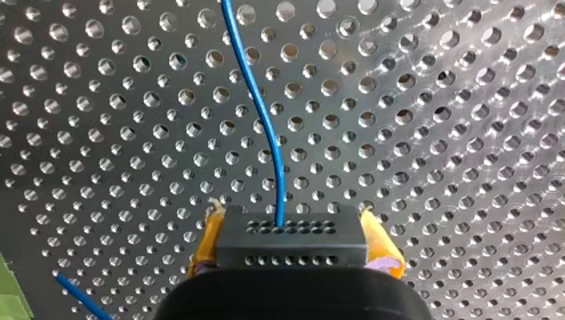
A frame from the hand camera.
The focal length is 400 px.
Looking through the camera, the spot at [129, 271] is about 30.0 cm away.
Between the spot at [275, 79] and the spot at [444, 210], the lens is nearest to the spot at [275, 79].
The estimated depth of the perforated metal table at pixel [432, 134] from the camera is 22.8 cm.
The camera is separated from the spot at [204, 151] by 24.2 cm.
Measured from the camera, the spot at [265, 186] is 25.5 cm away.
